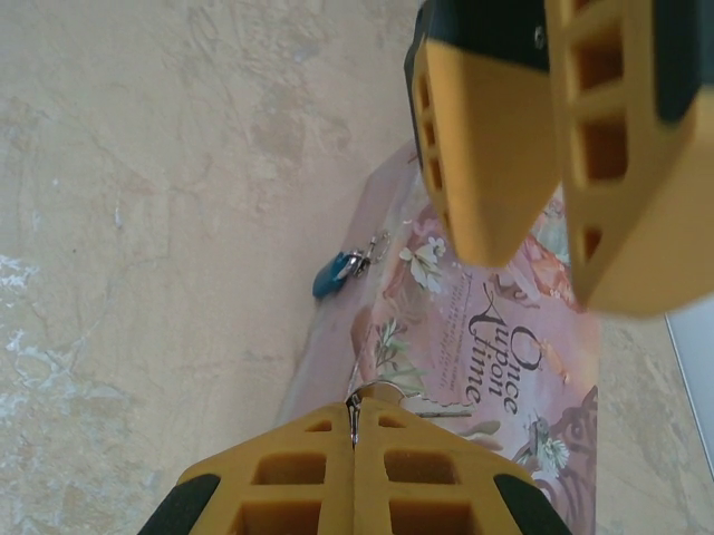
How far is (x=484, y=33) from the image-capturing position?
11.8cm

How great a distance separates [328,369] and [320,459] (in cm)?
16.1

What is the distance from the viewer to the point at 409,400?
0.21m

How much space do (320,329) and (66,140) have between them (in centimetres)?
18.5

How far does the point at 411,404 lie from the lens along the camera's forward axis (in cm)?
21.4

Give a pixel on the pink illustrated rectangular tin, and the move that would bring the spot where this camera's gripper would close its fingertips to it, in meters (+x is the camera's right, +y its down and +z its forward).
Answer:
(491, 357), offset (0.078, 0.019, 0.159)

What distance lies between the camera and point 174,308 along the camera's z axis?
0.25 metres

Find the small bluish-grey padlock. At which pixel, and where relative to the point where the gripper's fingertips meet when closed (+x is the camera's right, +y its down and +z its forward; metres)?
[333,278], offset (-0.014, -0.026, 0.183)

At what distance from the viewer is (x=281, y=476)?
0.243 ft

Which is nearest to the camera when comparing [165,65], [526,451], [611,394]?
[526,451]

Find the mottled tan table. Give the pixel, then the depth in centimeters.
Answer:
(135, 223), 25.8 centimeters

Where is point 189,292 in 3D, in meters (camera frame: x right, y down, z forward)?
(-0.098, 0.017, 0.261)

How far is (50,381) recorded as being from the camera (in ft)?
0.70

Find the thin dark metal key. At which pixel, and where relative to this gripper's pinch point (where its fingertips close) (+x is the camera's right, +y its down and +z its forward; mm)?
[355,418], offset (-1, -5, -10)

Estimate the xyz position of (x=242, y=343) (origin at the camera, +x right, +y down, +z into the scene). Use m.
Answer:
(-0.068, 0.048, 0.267)

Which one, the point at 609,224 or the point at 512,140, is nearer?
the point at 609,224

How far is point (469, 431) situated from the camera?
22.7 cm

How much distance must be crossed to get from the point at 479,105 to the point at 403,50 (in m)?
0.36

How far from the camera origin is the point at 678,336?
60.2 cm

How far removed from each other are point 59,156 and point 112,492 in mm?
183

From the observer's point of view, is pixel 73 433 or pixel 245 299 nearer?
pixel 73 433
